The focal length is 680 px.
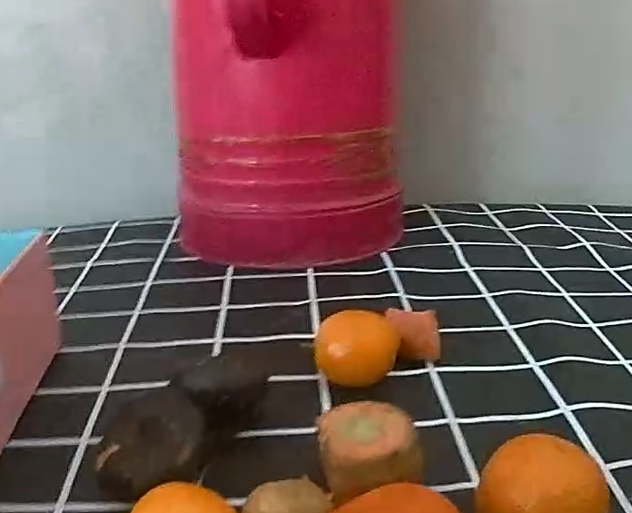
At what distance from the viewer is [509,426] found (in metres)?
0.237

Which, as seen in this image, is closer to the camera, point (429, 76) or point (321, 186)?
point (321, 186)

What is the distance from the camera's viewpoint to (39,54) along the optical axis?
0.488 m

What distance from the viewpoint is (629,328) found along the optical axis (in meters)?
0.317

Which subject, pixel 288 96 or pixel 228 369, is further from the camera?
pixel 288 96

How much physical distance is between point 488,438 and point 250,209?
20.8 cm

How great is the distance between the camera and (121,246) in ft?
1.468

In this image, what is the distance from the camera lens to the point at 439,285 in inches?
14.33

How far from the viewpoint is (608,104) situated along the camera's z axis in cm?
52.5

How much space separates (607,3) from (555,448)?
45.6 cm

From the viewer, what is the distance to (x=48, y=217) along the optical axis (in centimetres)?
52.6

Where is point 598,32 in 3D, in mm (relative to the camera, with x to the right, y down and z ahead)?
(225, -194, 506)

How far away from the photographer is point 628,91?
521mm

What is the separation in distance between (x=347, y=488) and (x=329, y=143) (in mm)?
234

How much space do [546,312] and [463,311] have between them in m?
0.043

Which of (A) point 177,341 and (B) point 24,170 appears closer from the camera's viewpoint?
(A) point 177,341

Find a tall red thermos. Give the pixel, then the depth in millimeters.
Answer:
(290, 22), 349 millimeters

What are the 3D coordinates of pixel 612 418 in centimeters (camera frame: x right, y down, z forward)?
(11.5, 6.0, 24.0)
